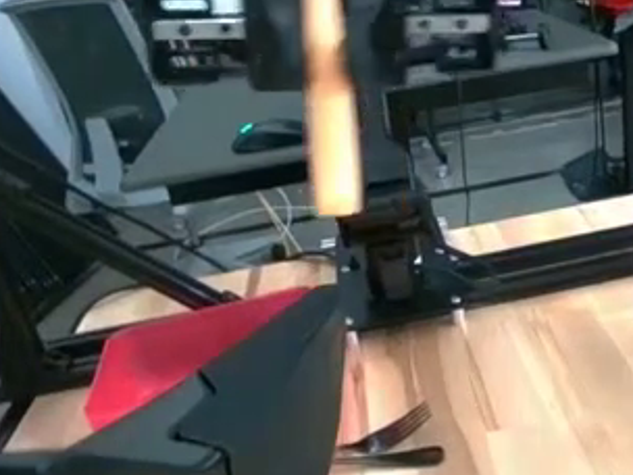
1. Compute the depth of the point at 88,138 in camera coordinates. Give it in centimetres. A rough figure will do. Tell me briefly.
The distance between the lens and the point at 88,138 is 232cm.
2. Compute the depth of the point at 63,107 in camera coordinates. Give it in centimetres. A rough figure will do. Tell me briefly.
The distance between the lens and the point at 63,107 is 234cm.
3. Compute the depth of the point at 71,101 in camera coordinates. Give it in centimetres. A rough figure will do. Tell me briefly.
The distance between the lens and the point at 71,101 is 230cm.
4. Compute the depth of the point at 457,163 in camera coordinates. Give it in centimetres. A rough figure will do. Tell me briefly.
The distance between the lens and the point at 457,163 is 333cm.
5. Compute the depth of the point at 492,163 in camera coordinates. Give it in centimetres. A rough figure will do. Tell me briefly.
The distance between the lens and the point at 492,163 is 322cm.
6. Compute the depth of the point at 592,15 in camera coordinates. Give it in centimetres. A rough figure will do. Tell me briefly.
The distance between the lens and the point at 592,15 is 254cm.
